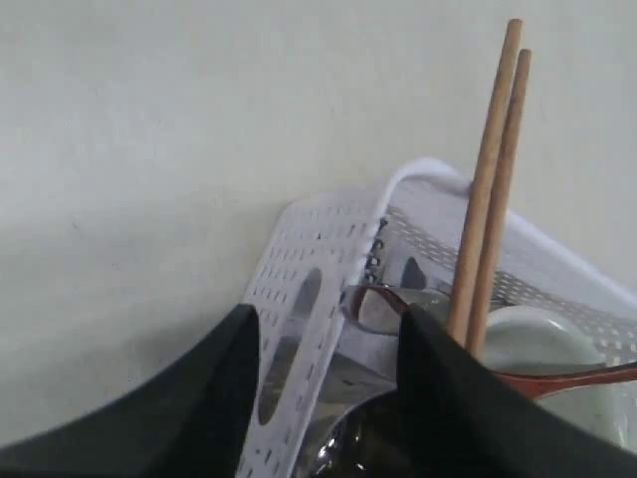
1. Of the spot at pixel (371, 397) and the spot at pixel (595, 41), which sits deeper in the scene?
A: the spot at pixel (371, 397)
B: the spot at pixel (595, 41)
B: the spot at pixel (595, 41)
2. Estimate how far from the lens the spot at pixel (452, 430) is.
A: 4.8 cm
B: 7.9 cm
B: 7.9 cm
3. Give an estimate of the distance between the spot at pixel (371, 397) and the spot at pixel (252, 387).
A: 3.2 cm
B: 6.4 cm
B: 6.4 cm
